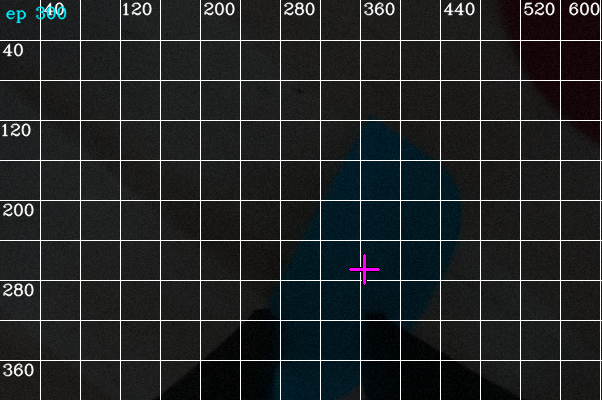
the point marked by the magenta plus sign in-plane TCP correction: right: 10 mm, then up: 16 mm
